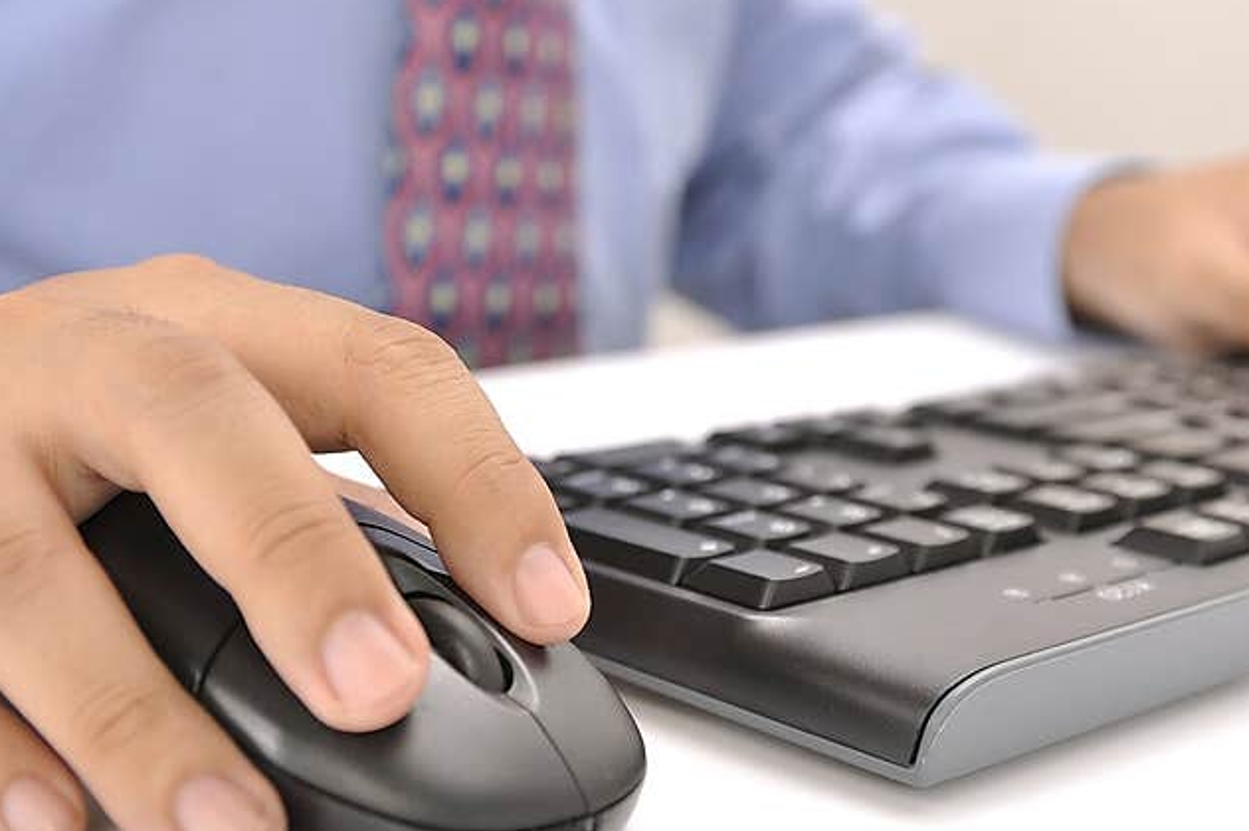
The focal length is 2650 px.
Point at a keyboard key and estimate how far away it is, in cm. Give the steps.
Location: (640, 543)
Edge pixels: (565, 525), (727, 553)
Span in the image = sqrt((727 - 565)^2 + (553 - 525)^2) = 164 px
Physical span: about 2.9 cm
Depth = focal length * physical span / span in the image = 2650 * 2.9 / 164 = 46.9 cm
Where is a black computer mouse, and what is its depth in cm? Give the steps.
Location: (410, 774)
Edge pixels: (82, 533), (616, 826)
Span in the image = sqrt((616 - 82)^2 + (826 - 533)^2) = 609 px
Physical span: about 8.6 cm
Depth = focal length * physical span / span in the image = 2650 * 8.6 / 609 = 37.4 cm
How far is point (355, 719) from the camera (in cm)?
36.5
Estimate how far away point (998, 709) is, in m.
0.409
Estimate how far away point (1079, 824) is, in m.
0.401
